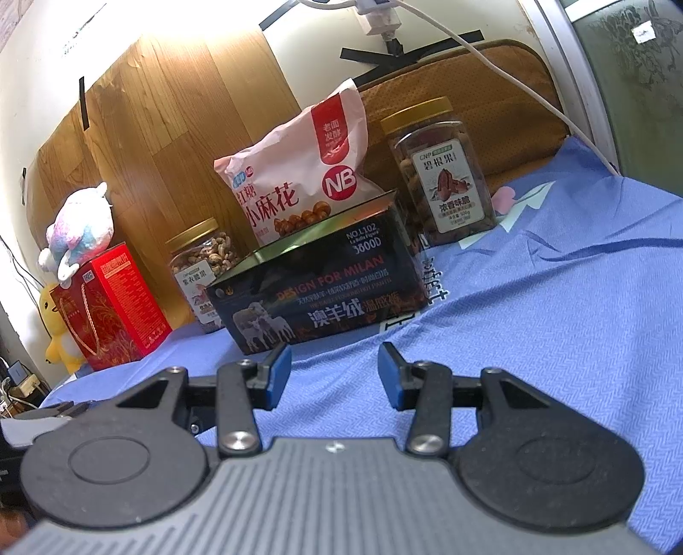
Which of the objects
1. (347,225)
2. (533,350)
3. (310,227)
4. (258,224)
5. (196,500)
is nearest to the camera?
(196,500)

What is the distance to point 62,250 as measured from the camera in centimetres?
38.2

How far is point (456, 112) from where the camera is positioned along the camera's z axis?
368mm

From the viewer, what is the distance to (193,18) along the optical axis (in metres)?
0.353

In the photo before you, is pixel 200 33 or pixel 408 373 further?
pixel 200 33

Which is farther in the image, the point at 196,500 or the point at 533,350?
the point at 533,350

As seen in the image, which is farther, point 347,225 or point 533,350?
point 347,225

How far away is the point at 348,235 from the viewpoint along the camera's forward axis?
0.783ft

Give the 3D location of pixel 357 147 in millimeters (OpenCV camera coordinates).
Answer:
(26, -150, 356)

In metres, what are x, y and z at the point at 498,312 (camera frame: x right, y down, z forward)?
(0.109, 0.025, 0.191)

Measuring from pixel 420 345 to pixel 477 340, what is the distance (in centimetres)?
3.7

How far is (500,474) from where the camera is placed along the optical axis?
43 millimetres

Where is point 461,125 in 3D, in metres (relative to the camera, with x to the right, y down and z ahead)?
(0.138, -0.163, 0.301)

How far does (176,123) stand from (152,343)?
1.238 feet

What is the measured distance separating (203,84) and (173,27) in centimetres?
14.0

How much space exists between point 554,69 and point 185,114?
58.3 cm

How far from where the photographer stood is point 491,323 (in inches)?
7.33

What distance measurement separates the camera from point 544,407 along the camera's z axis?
62 millimetres

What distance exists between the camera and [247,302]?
290 millimetres

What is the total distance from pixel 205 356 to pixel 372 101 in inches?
15.44

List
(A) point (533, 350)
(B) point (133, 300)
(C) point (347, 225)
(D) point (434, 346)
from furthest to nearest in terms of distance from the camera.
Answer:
(B) point (133, 300) > (C) point (347, 225) > (D) point (434, 346) > (A) point (533, 350)

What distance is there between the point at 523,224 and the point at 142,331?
573mm

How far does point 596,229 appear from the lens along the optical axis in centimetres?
20.1
